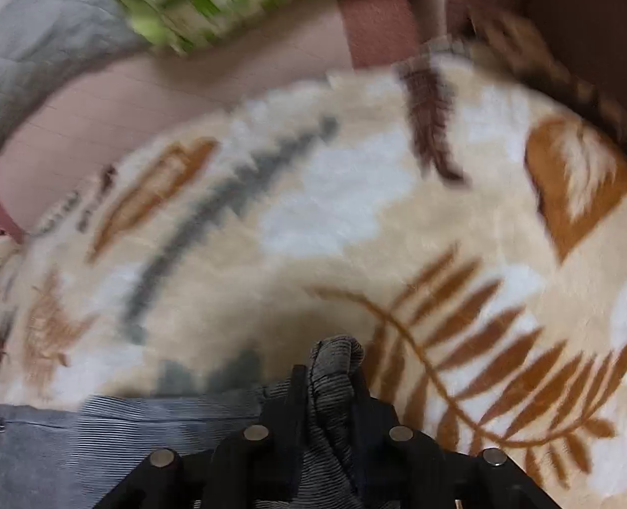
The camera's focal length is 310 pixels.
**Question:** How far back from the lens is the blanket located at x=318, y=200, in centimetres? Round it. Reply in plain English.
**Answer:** The blanket located at x=318, y=200 appears at a camera distance of 21 cm.

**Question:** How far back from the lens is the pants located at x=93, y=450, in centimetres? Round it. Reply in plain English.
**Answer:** The pants located at x=93, y=450 appears at a camera distance of 12 cm.

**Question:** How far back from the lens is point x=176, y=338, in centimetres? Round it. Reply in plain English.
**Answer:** Point x=176, y=338 appears at a camera distance of 18 cm.

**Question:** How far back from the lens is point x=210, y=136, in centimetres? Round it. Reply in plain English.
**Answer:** Point x=210, y=136 appears at a camera distance of 31 cm.

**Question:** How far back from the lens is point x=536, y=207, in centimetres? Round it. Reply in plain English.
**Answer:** Point x=536, y=207 appears at a camera distance of 17 cm.

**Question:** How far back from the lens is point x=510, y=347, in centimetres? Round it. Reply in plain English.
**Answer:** Point x=510, y=347 appears at a camera distance of 13 cm.

